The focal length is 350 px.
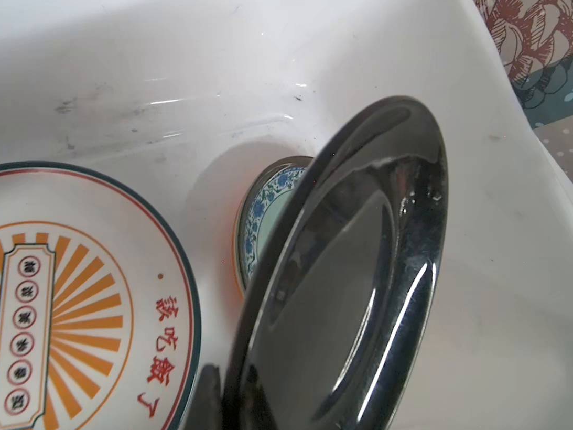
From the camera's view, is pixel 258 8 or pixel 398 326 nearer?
pixel 398 326

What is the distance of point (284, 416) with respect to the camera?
0.138 meters

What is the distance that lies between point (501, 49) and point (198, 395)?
27.57 inches

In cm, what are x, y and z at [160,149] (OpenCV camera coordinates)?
(-9.7, -4.7, 25.6)

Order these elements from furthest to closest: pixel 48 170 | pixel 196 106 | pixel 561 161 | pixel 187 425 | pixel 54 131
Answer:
pixel 561 161
pixel 196 106
pixel 54 131
pixel 48 170
pixel 187 425

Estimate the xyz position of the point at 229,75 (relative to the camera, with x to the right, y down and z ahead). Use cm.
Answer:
(-4.8, -11.0, 28.3)

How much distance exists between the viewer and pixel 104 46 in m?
0.188

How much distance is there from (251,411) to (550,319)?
0.867ft

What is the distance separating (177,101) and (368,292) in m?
0.194

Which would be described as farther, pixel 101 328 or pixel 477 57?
pixel 477 57

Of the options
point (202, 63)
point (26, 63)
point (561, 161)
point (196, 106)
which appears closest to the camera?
point (26, 63)

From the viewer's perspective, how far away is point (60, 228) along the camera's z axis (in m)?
0.195

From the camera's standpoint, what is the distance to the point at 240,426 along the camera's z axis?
0.250 feet

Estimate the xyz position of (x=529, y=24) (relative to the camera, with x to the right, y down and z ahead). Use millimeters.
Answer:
(353, -267, 570)

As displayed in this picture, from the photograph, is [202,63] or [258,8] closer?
[258,8]

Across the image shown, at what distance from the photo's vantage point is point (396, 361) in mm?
195

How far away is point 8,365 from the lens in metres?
0.172

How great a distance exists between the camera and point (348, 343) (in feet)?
0.560

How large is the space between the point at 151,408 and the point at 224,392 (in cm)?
14.9

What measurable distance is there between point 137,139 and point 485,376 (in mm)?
296

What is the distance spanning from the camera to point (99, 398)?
0.636ft

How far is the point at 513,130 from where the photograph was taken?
26.0 cm

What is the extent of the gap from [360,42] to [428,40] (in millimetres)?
53
